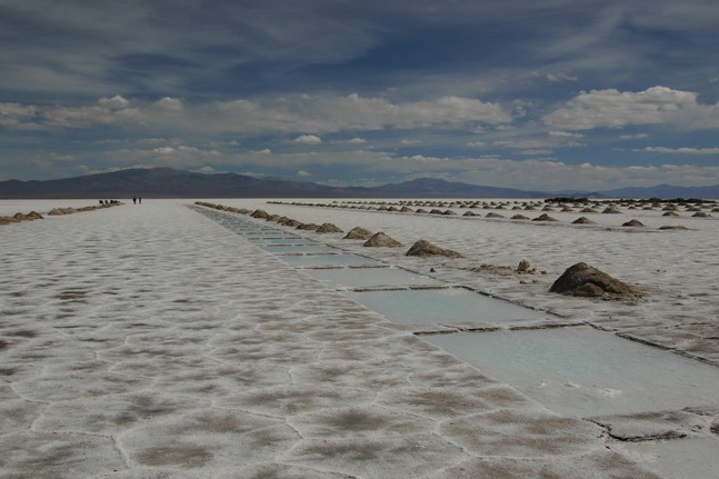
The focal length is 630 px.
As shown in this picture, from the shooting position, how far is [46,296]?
22.5 ft

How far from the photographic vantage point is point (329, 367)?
3.96 m

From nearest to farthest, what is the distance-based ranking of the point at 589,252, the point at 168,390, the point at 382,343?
the point at 168,390, the point at 382,343, the point at 589,252

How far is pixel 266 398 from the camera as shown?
132 inches

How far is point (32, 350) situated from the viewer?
444 centimetres

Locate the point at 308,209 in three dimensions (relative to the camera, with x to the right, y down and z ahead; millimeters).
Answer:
(-3945, -2318, 48761)

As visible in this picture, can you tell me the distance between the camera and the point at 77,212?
135 feet

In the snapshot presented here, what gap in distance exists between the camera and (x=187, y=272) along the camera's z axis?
8.90m

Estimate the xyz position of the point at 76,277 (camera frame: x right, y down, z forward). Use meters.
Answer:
(-3.77, 0.50, 8.48)

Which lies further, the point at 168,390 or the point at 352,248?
the point at 352,248

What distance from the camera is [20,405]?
129 inches

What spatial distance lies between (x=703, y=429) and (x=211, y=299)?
4.94 metres

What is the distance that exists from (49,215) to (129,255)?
27592mm

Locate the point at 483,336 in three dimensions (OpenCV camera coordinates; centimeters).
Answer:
(97, 75, 483)

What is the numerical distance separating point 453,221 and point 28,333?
74.3ft

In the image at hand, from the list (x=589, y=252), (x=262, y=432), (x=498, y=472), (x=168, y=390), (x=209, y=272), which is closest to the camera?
(x=498, y=472)

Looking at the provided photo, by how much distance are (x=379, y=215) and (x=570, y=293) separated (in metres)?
29.3

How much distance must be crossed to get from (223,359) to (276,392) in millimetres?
849

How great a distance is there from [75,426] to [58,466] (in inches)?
18.4

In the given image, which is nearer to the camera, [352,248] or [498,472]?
[498,472]

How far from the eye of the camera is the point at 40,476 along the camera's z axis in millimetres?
2436

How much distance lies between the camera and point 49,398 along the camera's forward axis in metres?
3.39

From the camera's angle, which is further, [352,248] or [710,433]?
[352,248]
